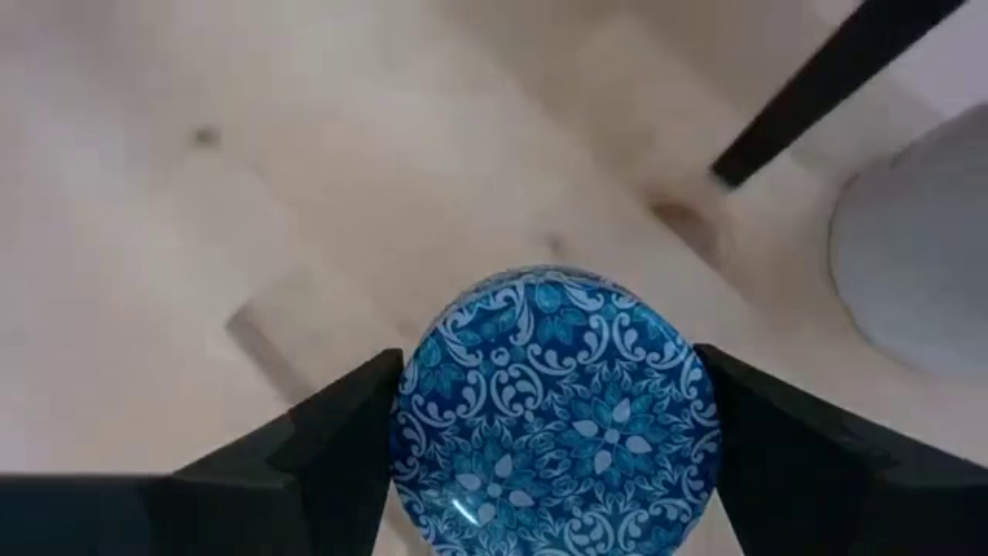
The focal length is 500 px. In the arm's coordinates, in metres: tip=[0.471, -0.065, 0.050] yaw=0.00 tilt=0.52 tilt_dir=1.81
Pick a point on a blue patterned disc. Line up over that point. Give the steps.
Blue patterned disc: pixel (556, 410)
Where the gripper would land: (544, 366)
Gap right in the picture ≈ 0.003 m
Gap up in the picture ≈ -0.007 m
Picture right, in the arm's axes = (cos(yaw), sin(yaw)) = (cos(0.00), sin(0.00)) = (1.000, 0.000)
Picture up, in the arm's axes = (-sin(yaw), cos(yaw)) = (0.000, 1.000)
Move = gap right × picture right + gap up × picture up = 0.003 × (1.000, 0.000) + (-0.007) × (0.000, 1.000) = (0.003, -0.007) m
Goal = tip + move = (0.471, -0.065) + (0.003, -0.007) = (0.474, -0.072) m
Distance to move = √(0.003² + (-0.007)²) = 0.008 m
Lined up before moving (within 0.02 m)? 0.008 < 0.02, so yes
